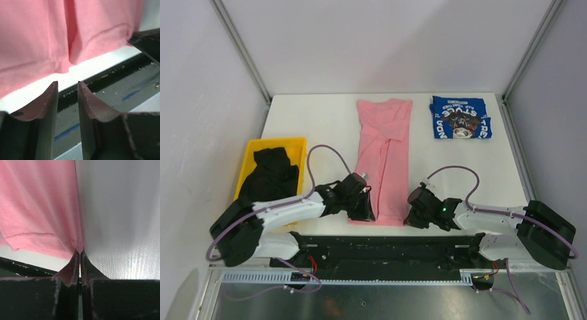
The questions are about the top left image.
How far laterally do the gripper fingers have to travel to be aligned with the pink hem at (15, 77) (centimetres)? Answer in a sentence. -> I'd say 4.8 centimeters to the left.
